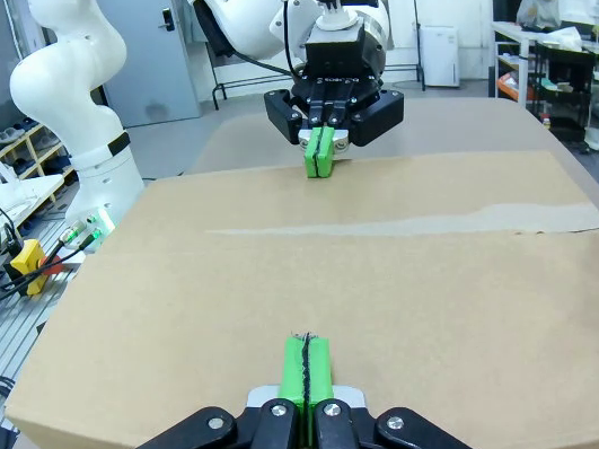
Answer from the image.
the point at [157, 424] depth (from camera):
5.5 in
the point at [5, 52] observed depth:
103.0 in
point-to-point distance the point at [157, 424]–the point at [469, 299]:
5.6 in
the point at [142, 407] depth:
5.8 in
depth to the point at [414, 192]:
10.7 in
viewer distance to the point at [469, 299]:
6.7 in
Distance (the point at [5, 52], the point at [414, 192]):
148.8 in
